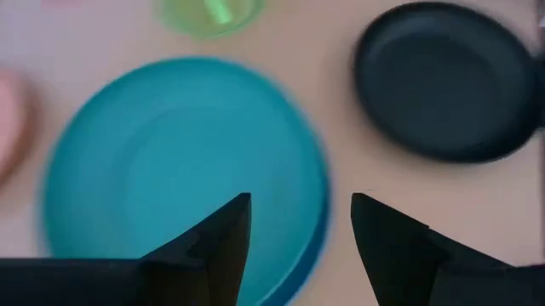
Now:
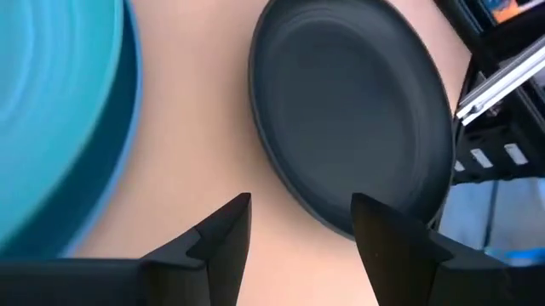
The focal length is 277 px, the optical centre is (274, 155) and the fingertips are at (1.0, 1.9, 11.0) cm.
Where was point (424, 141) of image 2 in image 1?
[508, 76]
